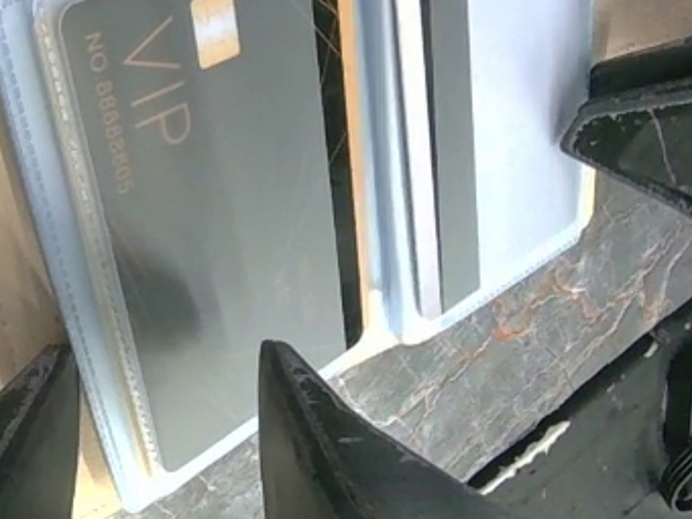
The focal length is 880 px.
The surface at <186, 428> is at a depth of 161mm.
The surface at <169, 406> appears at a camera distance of 156mm.
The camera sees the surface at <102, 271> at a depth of 136mm.
